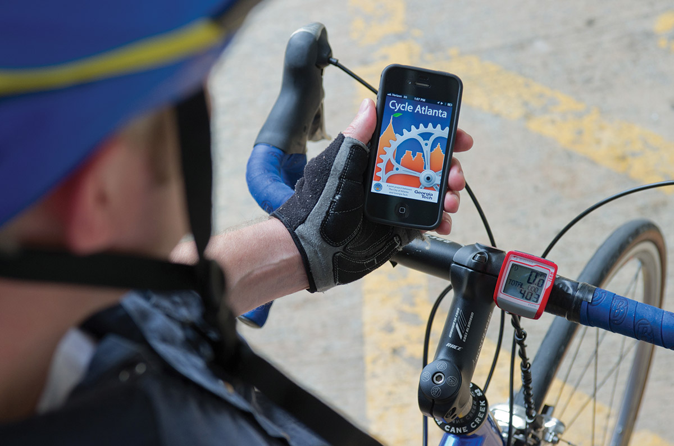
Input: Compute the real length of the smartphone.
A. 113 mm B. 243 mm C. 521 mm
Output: A
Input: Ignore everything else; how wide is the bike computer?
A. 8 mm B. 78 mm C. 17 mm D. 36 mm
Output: D
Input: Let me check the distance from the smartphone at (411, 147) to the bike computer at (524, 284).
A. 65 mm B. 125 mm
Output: B
